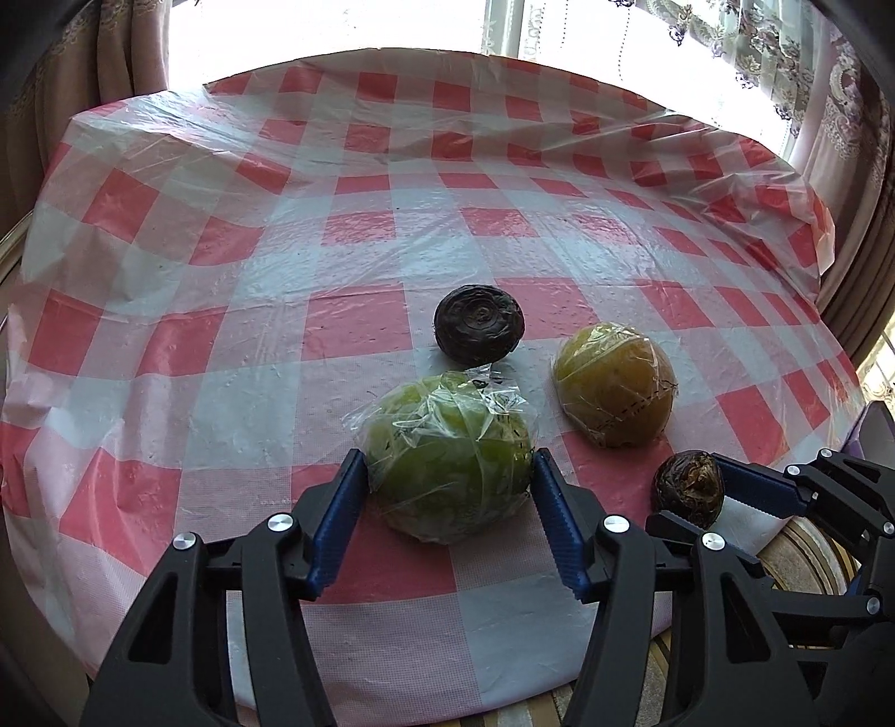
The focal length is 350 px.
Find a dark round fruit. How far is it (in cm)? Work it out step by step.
Pixel: (480, 324)
Edges: (434, 326), (524, 326)
Size in pixels = 524 - 434 = 90 px
Physical size: about 4.0 cm
Depth = focal length * physical size / size in pixels = 350 * 4.0 / 90 = 15.6 cm
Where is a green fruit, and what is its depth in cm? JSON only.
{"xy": [446, 448], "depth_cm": 9.6}
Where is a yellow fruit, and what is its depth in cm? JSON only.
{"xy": [613, 379], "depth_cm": 13.0}
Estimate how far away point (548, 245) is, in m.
0.247
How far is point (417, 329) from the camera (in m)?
0.176
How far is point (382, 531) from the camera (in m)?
0.112
